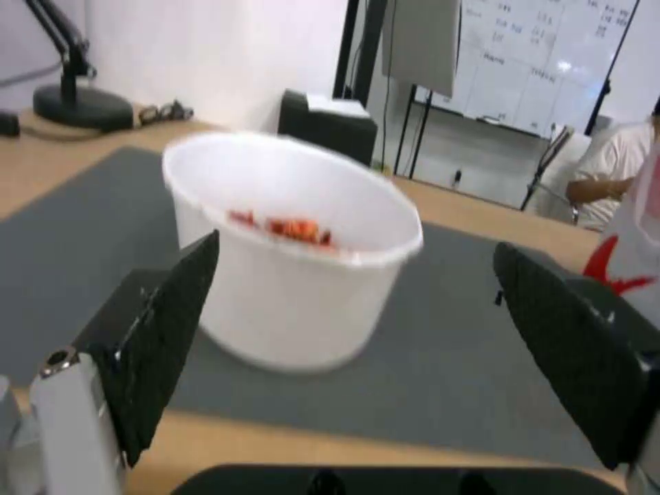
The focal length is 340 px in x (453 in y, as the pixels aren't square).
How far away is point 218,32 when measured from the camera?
0.700 meters

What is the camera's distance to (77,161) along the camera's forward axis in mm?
446

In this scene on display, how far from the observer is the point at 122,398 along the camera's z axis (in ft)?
0.231

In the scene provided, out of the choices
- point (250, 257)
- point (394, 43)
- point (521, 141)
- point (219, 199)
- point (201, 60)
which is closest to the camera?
point (250, 257)

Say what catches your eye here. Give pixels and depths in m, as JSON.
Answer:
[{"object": "bowl", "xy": [293, 251], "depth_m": 0.208}]

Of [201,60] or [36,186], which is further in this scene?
[201,60]

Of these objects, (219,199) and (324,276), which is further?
(219,199)

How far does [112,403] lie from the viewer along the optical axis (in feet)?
0.229

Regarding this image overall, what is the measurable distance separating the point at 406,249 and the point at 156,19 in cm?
69.7

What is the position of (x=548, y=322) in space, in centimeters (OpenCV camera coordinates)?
(6.1, 1.6, 9.3)

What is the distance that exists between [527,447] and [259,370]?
227mm

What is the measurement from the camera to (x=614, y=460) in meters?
0.074

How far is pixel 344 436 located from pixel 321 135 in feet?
1.647

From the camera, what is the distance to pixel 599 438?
78 millimetres

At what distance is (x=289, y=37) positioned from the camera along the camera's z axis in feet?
2.356

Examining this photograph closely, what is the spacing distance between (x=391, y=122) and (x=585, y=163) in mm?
1407

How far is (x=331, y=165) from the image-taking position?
1.303ft

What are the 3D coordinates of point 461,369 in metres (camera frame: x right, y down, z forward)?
(0.129, 0.090, 0.326)
